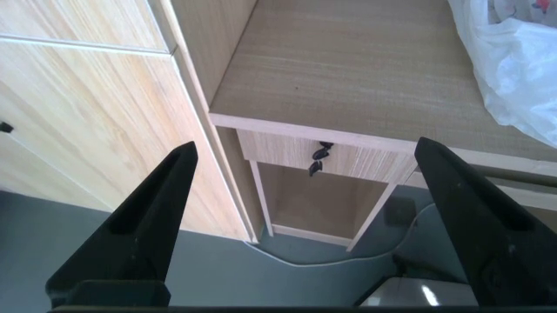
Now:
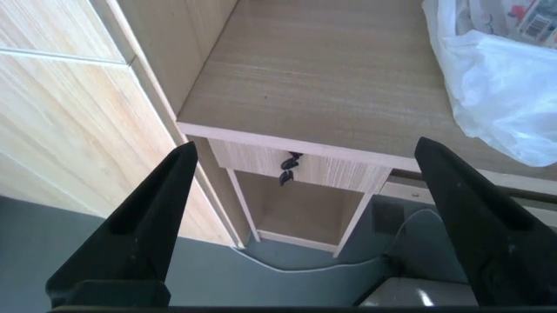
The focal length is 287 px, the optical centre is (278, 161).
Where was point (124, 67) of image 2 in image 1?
[167, 56]
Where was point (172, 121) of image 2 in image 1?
[205, 112]
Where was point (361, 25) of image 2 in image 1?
[385, 17]
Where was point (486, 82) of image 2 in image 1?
[523, 69]
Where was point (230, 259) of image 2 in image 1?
[242, 254]
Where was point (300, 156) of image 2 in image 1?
[331, 146]
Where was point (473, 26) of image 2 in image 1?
[498, 16]
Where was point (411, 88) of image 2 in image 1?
[439, 78]
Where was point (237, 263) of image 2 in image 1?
[249, 257]
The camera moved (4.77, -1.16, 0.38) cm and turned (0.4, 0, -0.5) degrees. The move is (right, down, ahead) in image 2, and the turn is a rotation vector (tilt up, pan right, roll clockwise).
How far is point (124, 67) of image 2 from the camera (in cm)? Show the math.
Match in image 1: (167, 56)
Lens distortion: small
Without the rotation = (167, 56) rotated by (-0.4, 0, 0.5) degrees = (168, 57)
Shift in x = 168 - 124 = 44 px
Pixels from centre = 168 - 278 = -110 px
Depth = (focal length * move right - pixels from centre * move ahead) / shift = (287 * 4.77 - (-110) * 0.38) / 44 = (1368.99 - (-41.8)) / 44 = 1410.79 / 44 = 32.1 cm
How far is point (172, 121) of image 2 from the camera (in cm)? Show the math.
Match in image 1: (205, 112)
Lens distortion: small
Without the rotation = (205, 112) rotated by (-0.4, 0, 0.5) degrees = (206, 113)
Shift in x = 206 - 172 = 34 px
Pixels from centre = 206 - 278 = -72 px
Depth = (focal length * move right - pixels from centre * move ahead) / shift = (287 * 4.77 - (-72) * 0.38) / 34 = (1368.99 - (-27.36)) / 34 = 1396.35 / 34 = 41.1 cm
